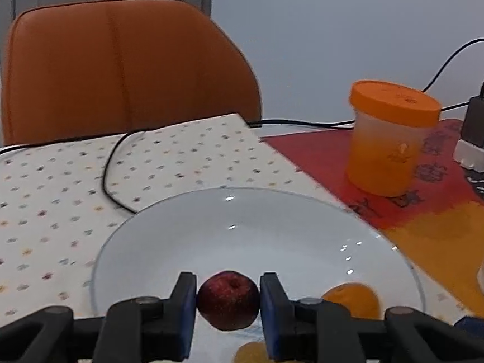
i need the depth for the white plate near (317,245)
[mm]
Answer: 321 millimeters.
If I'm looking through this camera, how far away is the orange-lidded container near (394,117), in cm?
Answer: 39.2 centimeters.
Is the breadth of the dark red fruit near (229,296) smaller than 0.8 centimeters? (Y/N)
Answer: N.
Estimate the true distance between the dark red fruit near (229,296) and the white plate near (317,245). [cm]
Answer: 19.7 centimeters.
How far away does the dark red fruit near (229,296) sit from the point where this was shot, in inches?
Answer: 5.4 inches.
